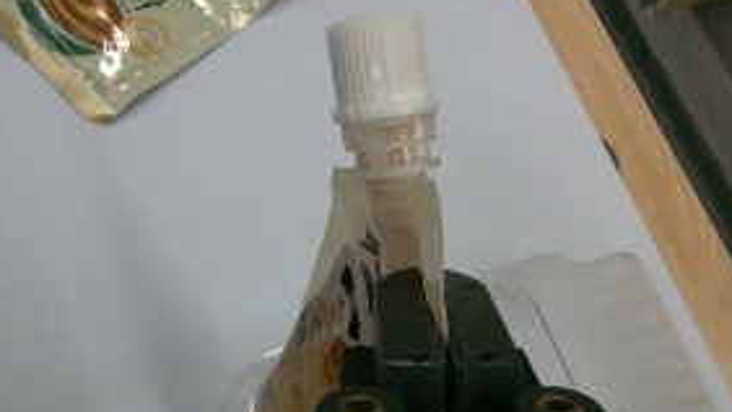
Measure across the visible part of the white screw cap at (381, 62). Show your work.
Real size ~ 1.7 cm
Edge pixels: (376, 13), (387, 118)
Size in pixels = sqrt((387 - 376)**2 + (118 - 13)**2) = 106 px
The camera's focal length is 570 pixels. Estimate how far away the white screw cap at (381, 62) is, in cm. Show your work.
Depth = focal length * real size / size in pixels = 570 * 1.7 / 106 = 9.1 cm
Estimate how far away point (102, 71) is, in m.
0.341
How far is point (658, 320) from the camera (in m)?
0.312
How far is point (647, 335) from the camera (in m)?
0.320
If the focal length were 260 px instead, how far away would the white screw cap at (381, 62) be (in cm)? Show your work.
Depth = focal length * real size / size in pixels = 260 * 1.7 / 106 = 4.2 cm
